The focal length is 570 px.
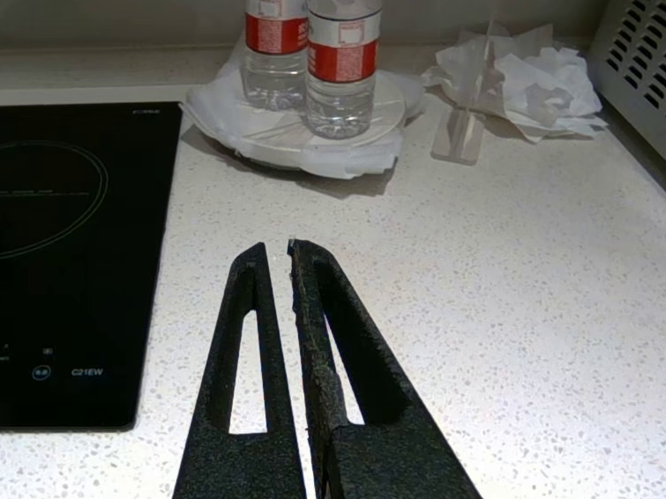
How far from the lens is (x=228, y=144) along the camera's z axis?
542 mm

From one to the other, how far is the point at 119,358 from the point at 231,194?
8.12 inches

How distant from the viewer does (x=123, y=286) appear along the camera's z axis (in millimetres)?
423

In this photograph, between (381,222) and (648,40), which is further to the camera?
(648,40)

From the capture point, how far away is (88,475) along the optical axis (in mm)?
311

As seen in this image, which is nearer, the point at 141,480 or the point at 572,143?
the point at 141,480

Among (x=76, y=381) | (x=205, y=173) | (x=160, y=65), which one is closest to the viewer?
(x=76, y=381)

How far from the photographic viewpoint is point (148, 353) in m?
0.383

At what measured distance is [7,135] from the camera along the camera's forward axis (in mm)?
568

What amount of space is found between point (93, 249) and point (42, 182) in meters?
0.120

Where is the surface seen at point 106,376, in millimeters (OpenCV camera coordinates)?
(-153, 85, 360)

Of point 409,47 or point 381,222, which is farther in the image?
point 409,47

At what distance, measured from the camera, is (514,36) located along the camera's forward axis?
0.733m

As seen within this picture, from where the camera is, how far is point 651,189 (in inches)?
23.18

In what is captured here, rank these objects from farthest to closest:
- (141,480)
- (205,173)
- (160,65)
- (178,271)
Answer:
(160,65), (205,173), (178,271), (141,480)

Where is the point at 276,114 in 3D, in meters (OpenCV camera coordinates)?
(-0.060, -0.138, 0.584)

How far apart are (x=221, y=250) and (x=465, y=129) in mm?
299

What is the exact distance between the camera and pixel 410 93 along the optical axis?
2.122 ft

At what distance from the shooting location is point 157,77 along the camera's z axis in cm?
67.2

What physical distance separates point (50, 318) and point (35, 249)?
85 millimetres

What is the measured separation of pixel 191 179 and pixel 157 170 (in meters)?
0.037

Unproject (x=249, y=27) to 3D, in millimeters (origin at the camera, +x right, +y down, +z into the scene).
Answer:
(-84, -216, 555)

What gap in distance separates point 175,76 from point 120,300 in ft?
1.189
